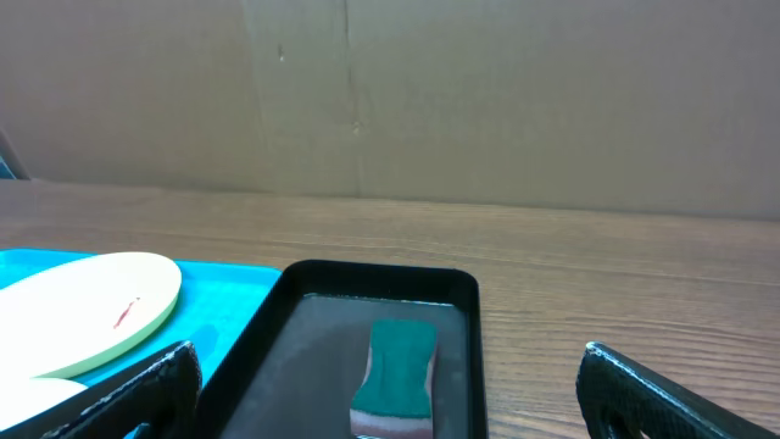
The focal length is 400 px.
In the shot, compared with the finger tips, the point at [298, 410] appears lower.
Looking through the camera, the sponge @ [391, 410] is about 25.7cm away.
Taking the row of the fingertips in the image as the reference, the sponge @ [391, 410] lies below it.
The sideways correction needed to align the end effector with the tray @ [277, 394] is 8.5cm to the left.
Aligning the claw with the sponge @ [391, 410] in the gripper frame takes 0.3cm to the right and 15.0cm down.
